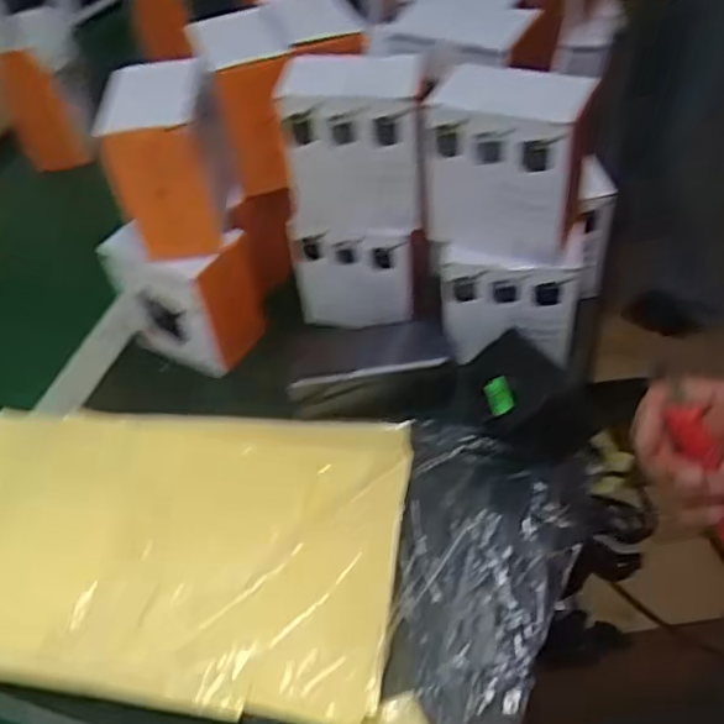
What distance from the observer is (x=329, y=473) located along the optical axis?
55.7cm

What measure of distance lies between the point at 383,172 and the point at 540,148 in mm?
120

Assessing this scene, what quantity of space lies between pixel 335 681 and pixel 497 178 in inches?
13.31

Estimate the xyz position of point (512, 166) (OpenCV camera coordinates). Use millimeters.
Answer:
(99, -129, 498)

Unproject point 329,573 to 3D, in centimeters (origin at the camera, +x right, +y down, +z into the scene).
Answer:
(-2.1, 13.9, 49.3)

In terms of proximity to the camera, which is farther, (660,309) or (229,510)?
(660,309)

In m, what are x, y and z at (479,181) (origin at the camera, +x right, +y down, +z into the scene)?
(0.081, -0.125, 0.519)

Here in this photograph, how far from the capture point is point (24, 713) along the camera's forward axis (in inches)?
18.29

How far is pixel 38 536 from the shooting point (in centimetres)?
53.4

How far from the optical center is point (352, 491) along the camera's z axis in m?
0.54

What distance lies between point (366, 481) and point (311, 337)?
0.544 feet

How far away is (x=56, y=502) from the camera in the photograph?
554 mm

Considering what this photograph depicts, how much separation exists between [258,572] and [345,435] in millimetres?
130

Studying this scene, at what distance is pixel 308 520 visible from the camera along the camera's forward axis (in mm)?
526

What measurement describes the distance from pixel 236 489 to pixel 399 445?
0.12 metres

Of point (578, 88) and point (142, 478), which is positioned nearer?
point (578, 88)

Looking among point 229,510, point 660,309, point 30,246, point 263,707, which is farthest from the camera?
point 660,309

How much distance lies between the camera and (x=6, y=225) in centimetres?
81.1

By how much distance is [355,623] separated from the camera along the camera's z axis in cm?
46.9

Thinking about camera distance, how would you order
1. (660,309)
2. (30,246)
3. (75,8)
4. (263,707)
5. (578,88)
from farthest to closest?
(660,309), (75,8), (30,246), (578,88), (263,707)

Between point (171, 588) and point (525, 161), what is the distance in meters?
0.37

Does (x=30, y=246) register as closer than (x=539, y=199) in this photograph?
No

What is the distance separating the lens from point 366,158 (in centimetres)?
54.6
